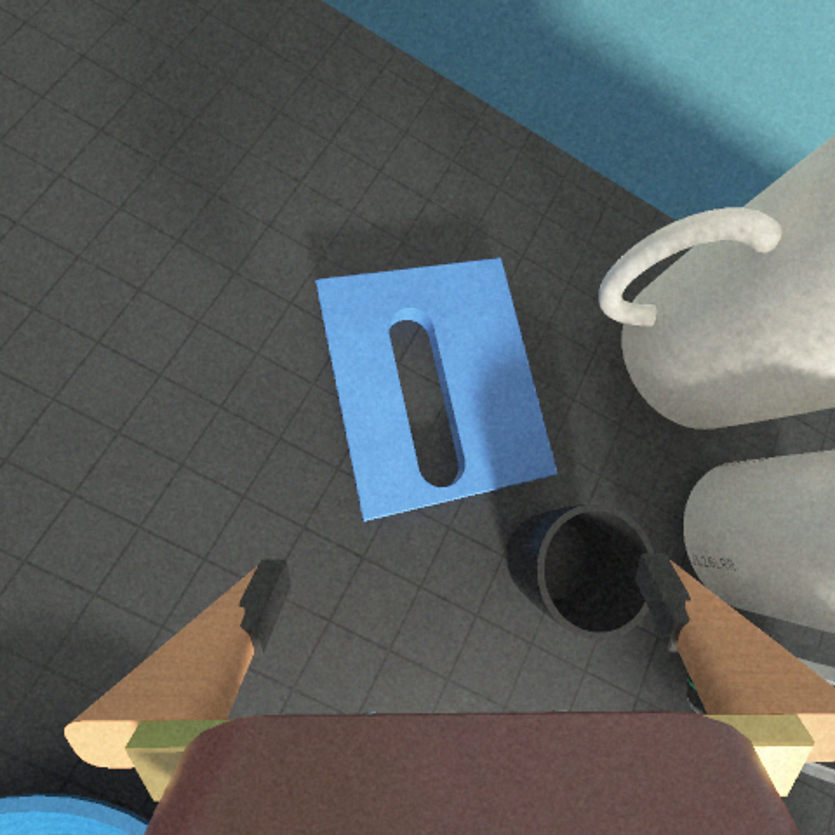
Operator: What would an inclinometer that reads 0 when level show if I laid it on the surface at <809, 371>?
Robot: 90 degrees.
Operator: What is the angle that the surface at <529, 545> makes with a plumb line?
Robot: 4 degrees.
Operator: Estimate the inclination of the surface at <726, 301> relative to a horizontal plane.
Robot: 89 degrees.
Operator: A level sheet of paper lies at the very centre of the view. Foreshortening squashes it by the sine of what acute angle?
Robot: 77 degrees.
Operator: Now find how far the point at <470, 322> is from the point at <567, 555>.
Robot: 5 inches.
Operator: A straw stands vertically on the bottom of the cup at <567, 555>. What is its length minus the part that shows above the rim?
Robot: 2 inches.
